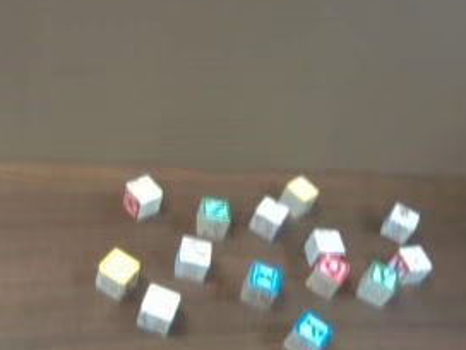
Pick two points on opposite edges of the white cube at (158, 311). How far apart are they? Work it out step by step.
Physical span ≈ 4.3 cm
Endpoints: (151, 332), (166, 288)
Apparent span = √((166 − 151)² + (332 − 288)²) = 46 px
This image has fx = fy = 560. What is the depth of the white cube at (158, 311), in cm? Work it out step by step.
Distance from the camera = focal length × physical span / apparent span = 560 × 4.3 / 46 = 52.3 cm
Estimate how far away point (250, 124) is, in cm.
63.5
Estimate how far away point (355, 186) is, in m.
0.70
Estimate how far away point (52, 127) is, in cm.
59.9
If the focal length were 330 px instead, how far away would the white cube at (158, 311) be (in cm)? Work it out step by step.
Distance from the camera = focal length × physical span / apparent span = 330 × 4.3 / 46 = 30.8 cm
